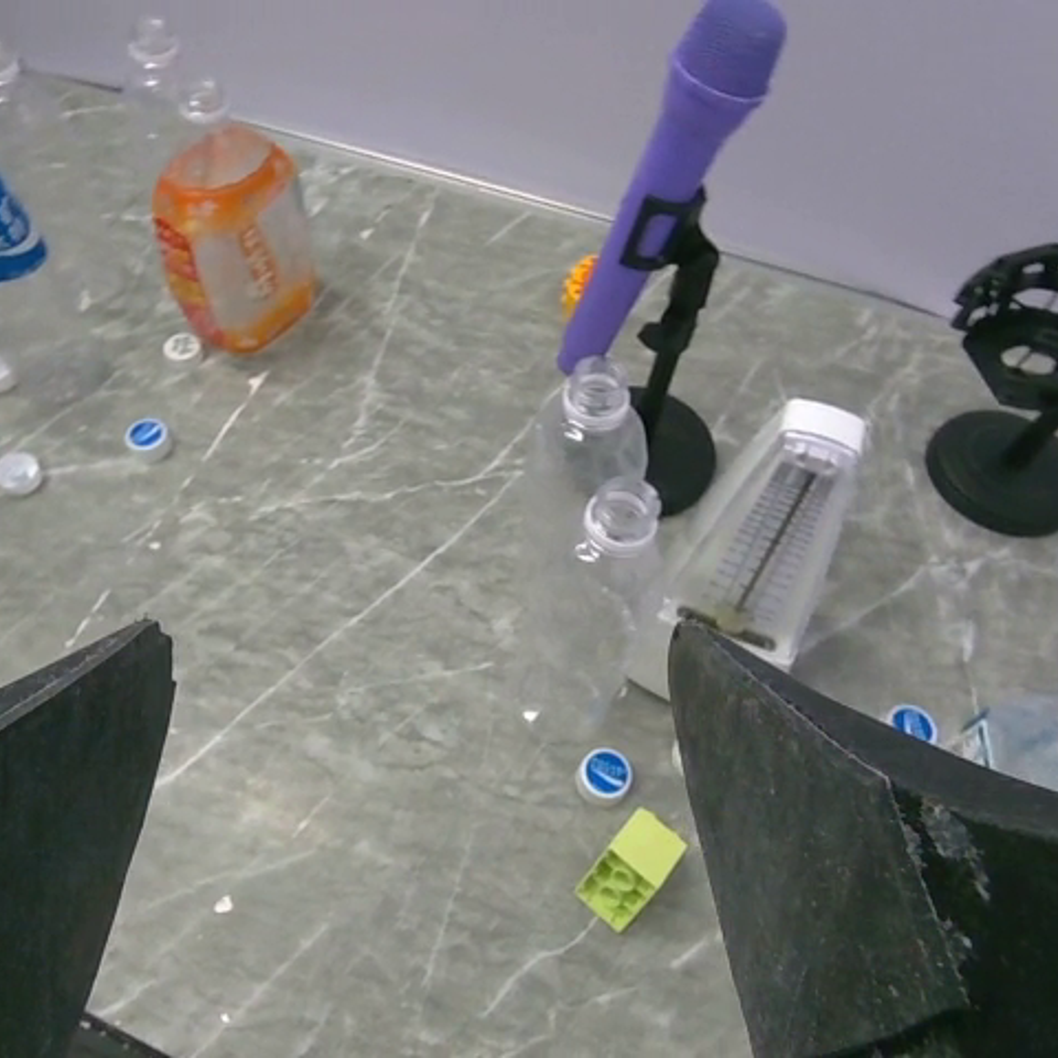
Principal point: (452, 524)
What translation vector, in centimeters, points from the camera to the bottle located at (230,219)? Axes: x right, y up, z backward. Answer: (-15.0, 20.8, -58.8)
